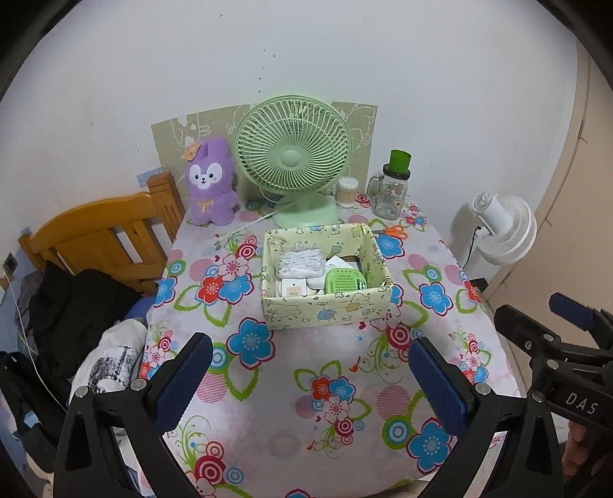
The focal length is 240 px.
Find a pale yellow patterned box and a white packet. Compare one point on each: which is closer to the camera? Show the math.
Pale yellow patterned box: pixel (330, 310), depth: about 35.4 cm
White packet: pixel (301, 262), depth: about 41.5 cm
Compare the depths: 35.4 < 41.5
Answer: pale yellow patterned box
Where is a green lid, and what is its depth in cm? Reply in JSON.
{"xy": [400, 162], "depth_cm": 49.2}
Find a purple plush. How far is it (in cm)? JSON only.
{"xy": [211, 184], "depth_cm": 51.3}
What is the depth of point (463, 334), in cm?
38.1
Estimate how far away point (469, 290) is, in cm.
45.3
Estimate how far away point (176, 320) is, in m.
0.40
